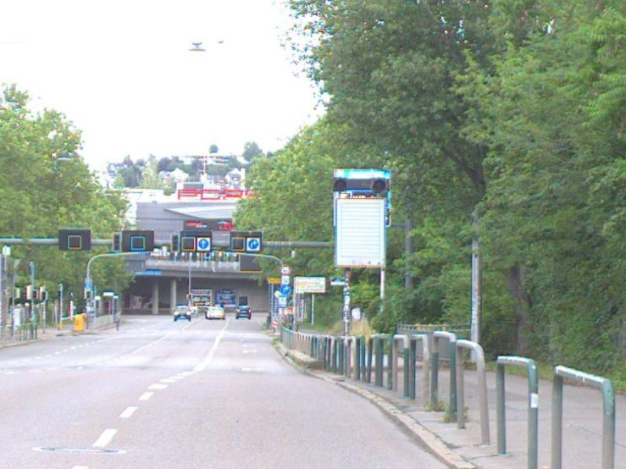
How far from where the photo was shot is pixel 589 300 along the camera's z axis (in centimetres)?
6556

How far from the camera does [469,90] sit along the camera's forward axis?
72827 mm

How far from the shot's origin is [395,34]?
243 ft

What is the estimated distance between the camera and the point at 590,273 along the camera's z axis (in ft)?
207

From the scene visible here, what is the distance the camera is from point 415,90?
75.7m

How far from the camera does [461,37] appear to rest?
2894 inches
